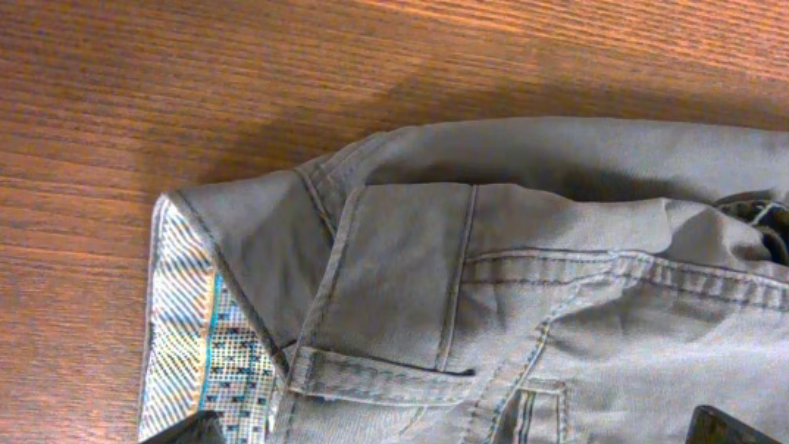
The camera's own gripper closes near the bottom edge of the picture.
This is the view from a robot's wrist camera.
Measured from the fingertips, the garment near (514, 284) is 6.3 cm away.
